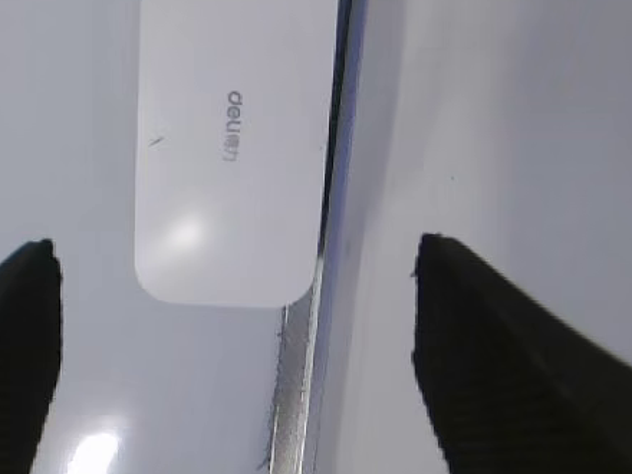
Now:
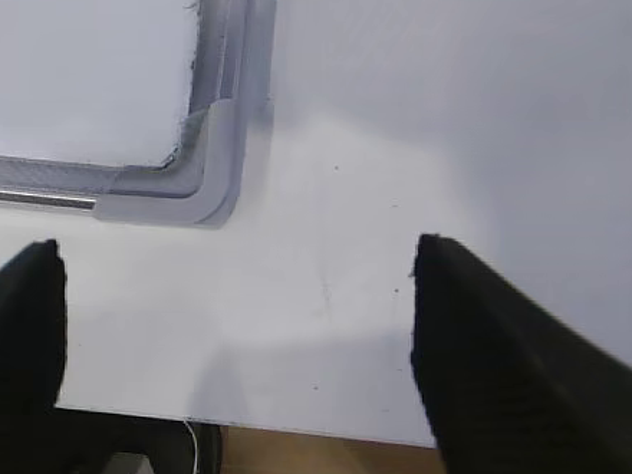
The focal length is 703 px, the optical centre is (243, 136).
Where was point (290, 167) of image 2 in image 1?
out of view
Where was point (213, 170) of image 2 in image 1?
out of view
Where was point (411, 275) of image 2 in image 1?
on the gripper
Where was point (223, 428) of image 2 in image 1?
out of view
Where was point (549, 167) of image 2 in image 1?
out of view
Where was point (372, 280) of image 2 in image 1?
out of view
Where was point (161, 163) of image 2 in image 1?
out of view
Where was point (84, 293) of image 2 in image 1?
out of view
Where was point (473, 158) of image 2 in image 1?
out of view
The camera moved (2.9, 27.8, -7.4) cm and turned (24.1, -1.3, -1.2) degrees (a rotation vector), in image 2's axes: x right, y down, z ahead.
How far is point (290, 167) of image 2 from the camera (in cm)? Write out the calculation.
In image 1: out of view, so can't triangulate
Depth ≈ 27.2 cm
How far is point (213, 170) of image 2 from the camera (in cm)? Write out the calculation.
In image 1: out of view, so can't triangulate
Depth ≈ 25.6 cm
